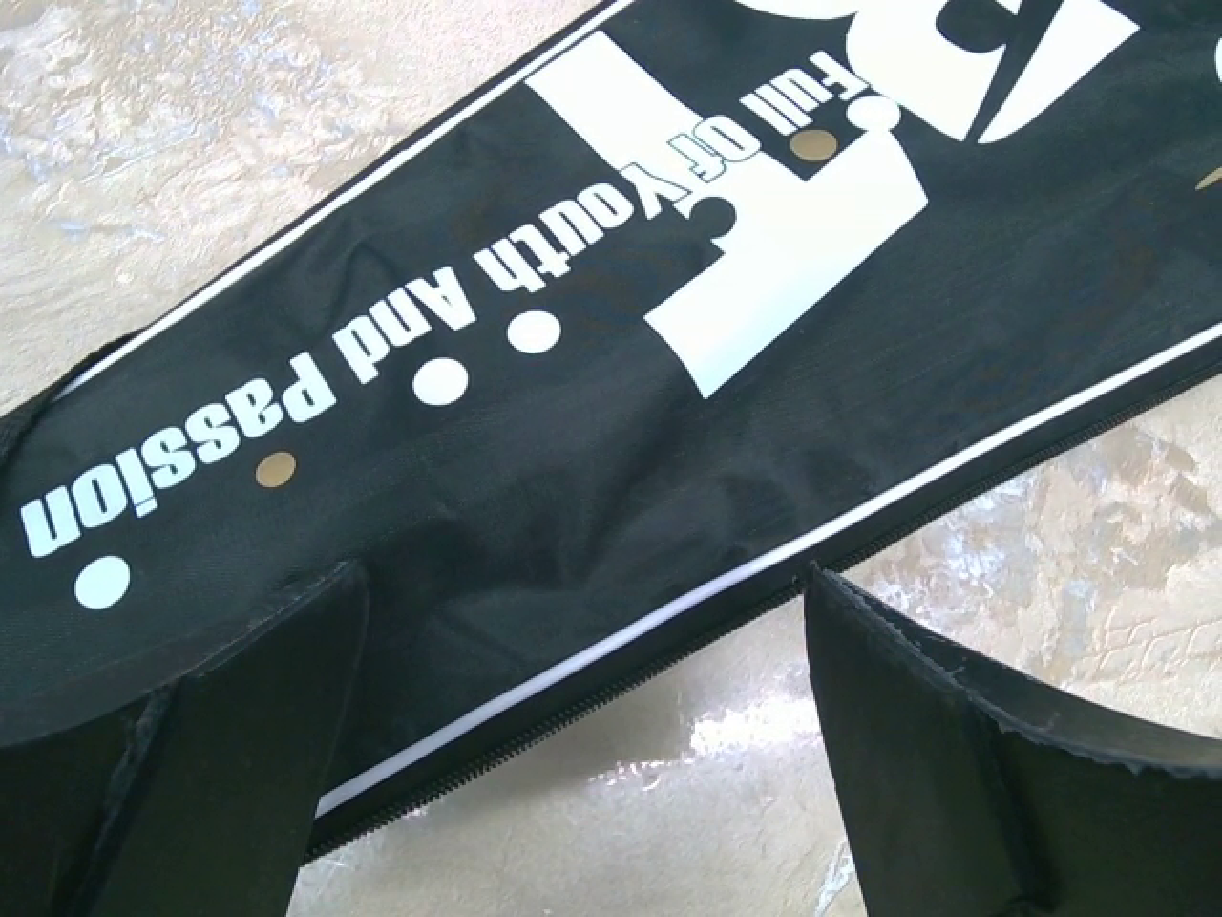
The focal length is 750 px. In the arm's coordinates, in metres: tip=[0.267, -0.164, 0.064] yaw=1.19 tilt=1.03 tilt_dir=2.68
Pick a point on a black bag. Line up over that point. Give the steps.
Black bag: at (575, 480)
Spot straight below the gripper: (579, 588)
Gap right in the image ≈ -0.002 m
Gap up in the image ≈ 0.023 m
Image right, in the arm's axes = (cos(yaw), sin(yaw)) = (cos(1.19), sin(1.19)) = (0.372, 0.928)
Image up, in the arm's axes = (-sin(yaw), cos(yaw)) = (-0.928, 0.372)
Move = gap right × image right + gap up × image up = -0.002 × (0.372, 0.928) + 0.023 × (-0.928, 0.372) = (-0.022, 0.007) m
New position = tip + move = (0.267, -0.164) + (-0.022, 0.007) = (0.245, -0.157) m
Distance to move = √((-0.022)² + 0.007²) = 0.023 m
Lined up before moving (within 0.02 m)? 0.023 ≥ 0.02, so no
